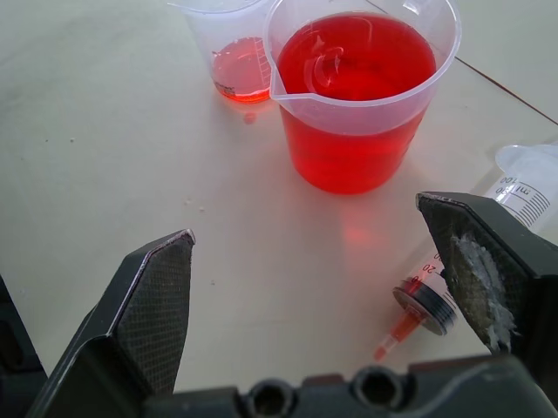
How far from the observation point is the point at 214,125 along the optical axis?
25.5cm

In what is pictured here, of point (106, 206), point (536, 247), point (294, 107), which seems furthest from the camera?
point (106, 206)

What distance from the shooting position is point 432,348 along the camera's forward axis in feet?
0.587

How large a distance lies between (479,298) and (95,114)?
286 mm

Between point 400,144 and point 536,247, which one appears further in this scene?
point 400,144

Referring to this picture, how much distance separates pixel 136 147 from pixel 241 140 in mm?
79

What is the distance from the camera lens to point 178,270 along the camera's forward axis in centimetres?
8.8

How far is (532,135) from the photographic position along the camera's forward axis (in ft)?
0.753

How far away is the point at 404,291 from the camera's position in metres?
0.179

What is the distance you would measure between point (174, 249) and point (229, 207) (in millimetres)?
142

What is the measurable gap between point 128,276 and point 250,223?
153 millimetres

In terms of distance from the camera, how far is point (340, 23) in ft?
0.633

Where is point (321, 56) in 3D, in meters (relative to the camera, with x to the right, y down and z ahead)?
(0.027, -0.087, 0.196)

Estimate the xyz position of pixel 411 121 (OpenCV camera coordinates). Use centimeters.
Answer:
(7.1, -4.5, 17.6)

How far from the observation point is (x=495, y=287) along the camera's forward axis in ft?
0.218

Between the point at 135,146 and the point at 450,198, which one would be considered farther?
the point at 135,146

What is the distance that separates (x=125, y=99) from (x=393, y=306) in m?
0.247

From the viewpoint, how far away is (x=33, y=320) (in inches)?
8.41

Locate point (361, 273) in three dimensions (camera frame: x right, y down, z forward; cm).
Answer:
(5.1, 3.9, 20.2)

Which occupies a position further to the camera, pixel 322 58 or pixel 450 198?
pixel 322 58

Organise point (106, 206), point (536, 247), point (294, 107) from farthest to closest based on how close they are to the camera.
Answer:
point (106, 206), point (294, 107), point (536, 247)

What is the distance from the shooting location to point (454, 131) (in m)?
0.233

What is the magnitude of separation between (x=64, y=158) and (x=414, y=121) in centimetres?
24.4
